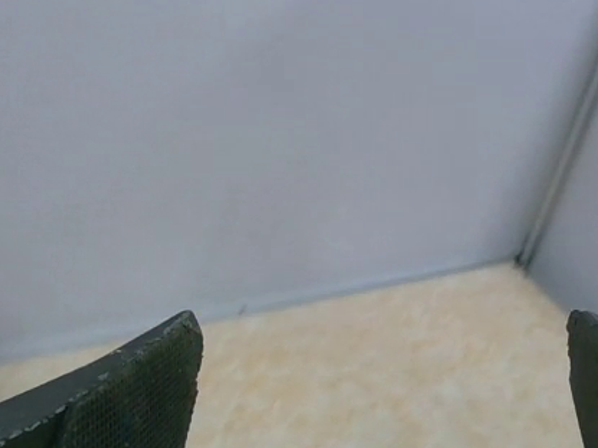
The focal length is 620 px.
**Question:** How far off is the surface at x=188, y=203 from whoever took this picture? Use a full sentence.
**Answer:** Along the camera's viewing axis, the surface at x=188, y=203 is 0.799 m out.

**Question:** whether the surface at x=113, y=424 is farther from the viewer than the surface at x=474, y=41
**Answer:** Nope

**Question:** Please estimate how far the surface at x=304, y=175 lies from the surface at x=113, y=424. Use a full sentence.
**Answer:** The vector from the surface at x=304, y=175 to the surface at x=113, y=424 has a length of 0.753 m.

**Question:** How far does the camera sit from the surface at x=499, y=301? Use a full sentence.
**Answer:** Along the camera's viewing axis, the surface at x=499, y=301 is 0.997 m out.

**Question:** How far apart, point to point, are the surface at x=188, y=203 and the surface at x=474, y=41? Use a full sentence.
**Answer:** The real-world distance between the surface at x=188, y=203 and the surface at x=474, y=41 is approximately 0.439 m.

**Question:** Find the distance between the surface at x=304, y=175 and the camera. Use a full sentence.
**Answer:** The surface at x=304, y=175 appears at a camera distance of 0.848 m.

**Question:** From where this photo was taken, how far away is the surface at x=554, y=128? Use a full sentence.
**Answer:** Looking through the camera, the surface at x=554, y=128 is about 0.998 m away.

